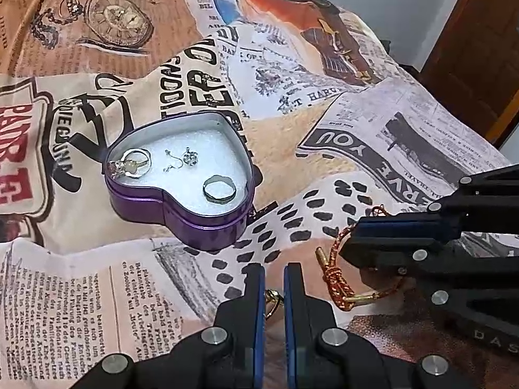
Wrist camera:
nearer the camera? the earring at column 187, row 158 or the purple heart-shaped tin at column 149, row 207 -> The purple heart-shaped tin.
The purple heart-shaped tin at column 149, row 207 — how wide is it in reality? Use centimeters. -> Roughly 9.8 centimeters.
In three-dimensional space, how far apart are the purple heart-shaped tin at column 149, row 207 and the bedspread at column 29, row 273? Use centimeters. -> Roughly 8.8 centimeters.
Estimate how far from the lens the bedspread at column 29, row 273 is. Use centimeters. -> Roughly 14.1 centimeters.
